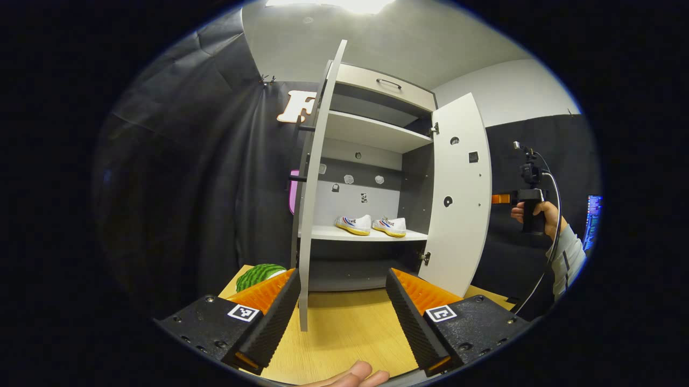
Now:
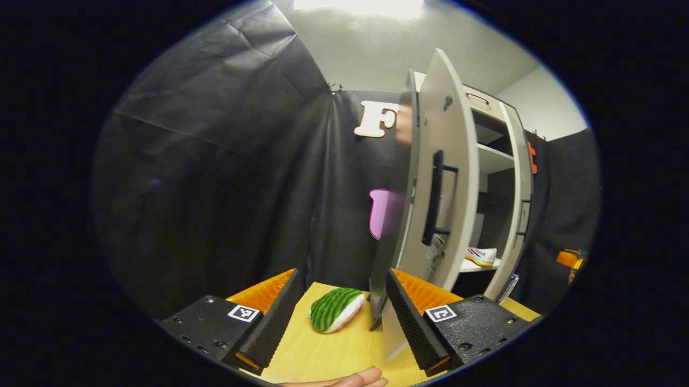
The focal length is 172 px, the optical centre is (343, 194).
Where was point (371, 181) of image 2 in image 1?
[290, 164]
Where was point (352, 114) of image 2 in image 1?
[278, 102]
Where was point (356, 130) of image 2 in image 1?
[279, 117]
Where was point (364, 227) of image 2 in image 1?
[284, 207]
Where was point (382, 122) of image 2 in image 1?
[304, 109]
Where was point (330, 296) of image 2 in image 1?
[251, 270]
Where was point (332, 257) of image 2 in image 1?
[258, 238]
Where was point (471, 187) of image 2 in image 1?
[312, 139]
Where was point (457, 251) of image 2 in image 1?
[302, 193]
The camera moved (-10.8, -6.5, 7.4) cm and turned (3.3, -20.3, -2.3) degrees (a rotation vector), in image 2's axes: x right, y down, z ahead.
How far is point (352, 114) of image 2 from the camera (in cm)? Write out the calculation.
Same point in image 1: (278, 102)
Lens distortion: too large to triangulate
Estimated depth ≈ 96.2 cm
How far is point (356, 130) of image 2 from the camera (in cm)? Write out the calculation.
Same point in image 1: (279, 117)
Lens distortion: too large to triangulate
Estimated depth ≈ 94.5 cm
